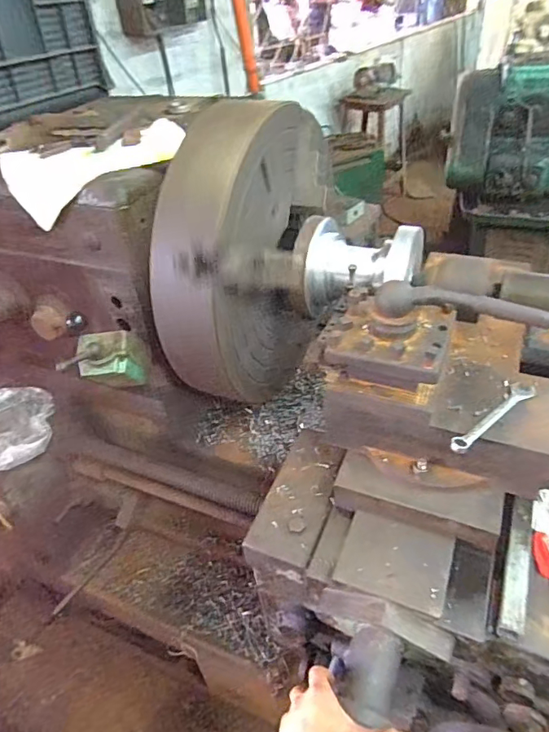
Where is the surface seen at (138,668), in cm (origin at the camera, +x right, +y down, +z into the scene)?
(-35.4, 78.7, 128.7)

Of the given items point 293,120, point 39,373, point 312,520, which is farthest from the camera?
point 39,373

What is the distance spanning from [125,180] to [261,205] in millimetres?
204

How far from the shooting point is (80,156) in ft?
2.673

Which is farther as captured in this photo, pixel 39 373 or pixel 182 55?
pixel 182 55

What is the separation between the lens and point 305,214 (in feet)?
2.630

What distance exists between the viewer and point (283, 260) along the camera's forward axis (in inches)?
27.72

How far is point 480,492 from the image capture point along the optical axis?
63.3 cm

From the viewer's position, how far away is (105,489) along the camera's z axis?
1.065 meters

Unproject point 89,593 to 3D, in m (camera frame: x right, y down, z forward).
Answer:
(-0.413, 0.508, 1.100)

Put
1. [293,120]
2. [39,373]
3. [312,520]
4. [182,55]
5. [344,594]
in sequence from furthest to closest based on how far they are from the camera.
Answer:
[182,55] > [39,373] > [293,120] > [312,520] > [344,594]

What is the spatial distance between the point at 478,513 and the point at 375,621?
18.3cm

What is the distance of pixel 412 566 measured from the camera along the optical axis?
602 millimetres

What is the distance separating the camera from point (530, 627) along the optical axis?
0.560m

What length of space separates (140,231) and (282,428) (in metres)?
0.465

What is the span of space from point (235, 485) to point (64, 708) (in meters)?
0.838

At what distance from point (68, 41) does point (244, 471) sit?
97.7cm

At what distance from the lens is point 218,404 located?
105.1cm

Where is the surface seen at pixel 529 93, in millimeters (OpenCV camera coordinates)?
(1016, -1085, 1963)

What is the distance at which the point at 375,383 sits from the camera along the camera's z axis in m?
0.630

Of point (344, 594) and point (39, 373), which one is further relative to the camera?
point (39, 373)

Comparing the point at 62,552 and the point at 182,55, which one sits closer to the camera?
the point at 62,552

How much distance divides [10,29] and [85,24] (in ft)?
0.646
